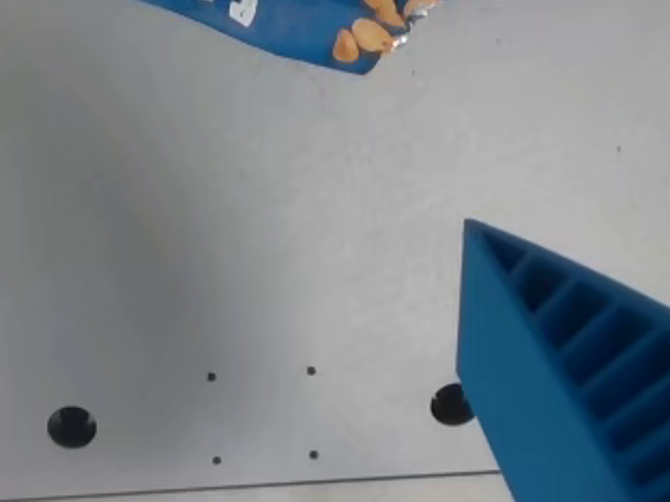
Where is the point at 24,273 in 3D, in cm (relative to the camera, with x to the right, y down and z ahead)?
(-10.8, 0.8, 44.3)

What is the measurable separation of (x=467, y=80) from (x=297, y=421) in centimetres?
14.1

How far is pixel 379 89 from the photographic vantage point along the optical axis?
16.83 inches

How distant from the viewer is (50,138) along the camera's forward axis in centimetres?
42.3

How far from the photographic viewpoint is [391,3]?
383 millimetres

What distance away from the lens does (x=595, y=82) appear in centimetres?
43.5

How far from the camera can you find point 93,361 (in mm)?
460

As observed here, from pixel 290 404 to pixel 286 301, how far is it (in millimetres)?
43

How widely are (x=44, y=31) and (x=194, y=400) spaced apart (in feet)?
0.48

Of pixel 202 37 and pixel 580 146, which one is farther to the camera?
pixel 580 146

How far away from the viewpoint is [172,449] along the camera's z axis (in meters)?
0.48

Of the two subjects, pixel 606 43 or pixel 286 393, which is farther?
pixel 286 393

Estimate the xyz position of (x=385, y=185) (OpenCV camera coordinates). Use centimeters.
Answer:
(1.7, -2.2, 44.3)

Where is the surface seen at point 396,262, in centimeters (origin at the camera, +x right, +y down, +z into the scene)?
(2.1, 0.4, 45.5)

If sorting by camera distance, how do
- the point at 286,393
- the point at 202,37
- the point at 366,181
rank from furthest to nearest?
1. the point at 286,393
2. the point at 366,181
3. the point at 202,37

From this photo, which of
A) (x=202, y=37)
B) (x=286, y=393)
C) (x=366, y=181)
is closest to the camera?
(x=202, y=37)

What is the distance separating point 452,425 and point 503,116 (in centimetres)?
12.1

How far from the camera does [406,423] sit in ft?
1.59

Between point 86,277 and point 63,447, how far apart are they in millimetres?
71

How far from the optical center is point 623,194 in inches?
17.82

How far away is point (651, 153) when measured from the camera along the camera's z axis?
448mm

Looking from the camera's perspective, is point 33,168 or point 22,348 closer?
point 33,168

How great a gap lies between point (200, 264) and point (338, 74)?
82mm
